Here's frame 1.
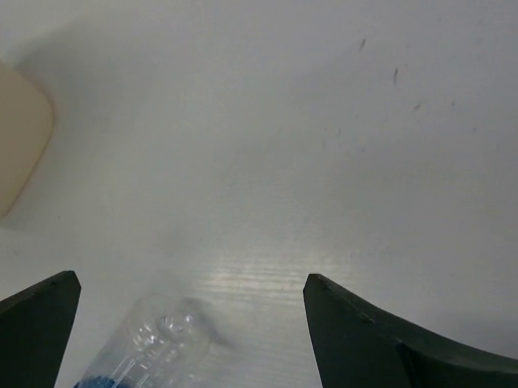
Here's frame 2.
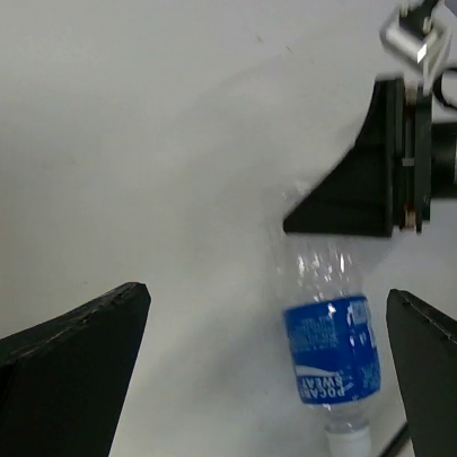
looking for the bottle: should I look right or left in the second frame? right
